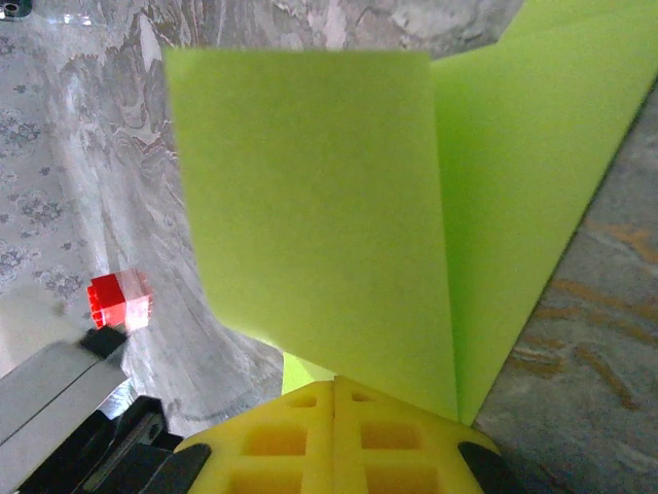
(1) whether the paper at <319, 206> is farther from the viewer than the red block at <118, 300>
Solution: No
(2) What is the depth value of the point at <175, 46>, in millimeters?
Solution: Roughly 125 millimeters.
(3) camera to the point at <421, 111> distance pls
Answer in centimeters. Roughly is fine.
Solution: About 6 centimeters.
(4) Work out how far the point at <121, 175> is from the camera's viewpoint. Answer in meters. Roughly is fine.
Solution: That's 0.23 meters.
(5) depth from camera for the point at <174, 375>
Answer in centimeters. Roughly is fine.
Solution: 26 centimeters from the camera.
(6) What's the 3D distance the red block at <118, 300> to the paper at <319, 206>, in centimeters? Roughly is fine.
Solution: approx 33 centimeters
